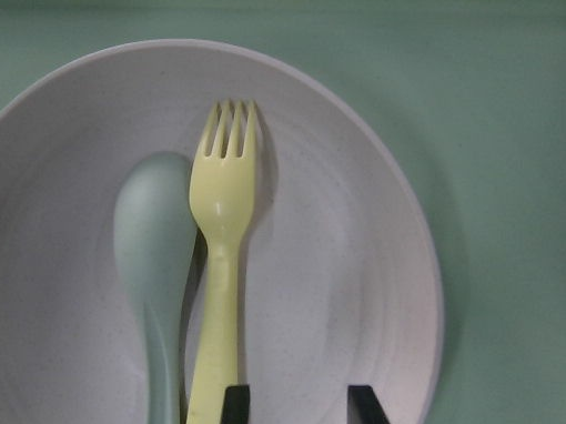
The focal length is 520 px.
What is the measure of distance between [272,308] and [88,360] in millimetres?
81

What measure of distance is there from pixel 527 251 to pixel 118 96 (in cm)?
16.6

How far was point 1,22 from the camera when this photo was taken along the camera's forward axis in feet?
0.733

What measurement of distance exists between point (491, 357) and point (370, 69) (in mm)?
120

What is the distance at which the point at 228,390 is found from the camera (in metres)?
0.152

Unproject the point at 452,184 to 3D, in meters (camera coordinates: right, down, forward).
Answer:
(0.064, -0.010, 0.201)

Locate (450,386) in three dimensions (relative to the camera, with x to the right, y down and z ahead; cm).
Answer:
(6.4, 6.7, 19.9)

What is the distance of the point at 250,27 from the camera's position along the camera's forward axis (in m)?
0.211

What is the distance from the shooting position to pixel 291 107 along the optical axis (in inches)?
7.52

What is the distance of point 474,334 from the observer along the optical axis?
0.198 metres

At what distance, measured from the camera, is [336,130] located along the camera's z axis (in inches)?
7.37

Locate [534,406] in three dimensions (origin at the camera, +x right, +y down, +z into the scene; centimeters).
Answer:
(9.4, 7.3, 19.5)

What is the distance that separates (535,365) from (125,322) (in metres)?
0.161

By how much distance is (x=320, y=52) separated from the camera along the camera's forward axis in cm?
20.7

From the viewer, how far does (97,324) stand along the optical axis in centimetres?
21.0

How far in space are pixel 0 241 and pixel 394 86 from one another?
16.9 cm

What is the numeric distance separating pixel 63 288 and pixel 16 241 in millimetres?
27

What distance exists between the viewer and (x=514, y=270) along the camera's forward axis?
197 millimetres
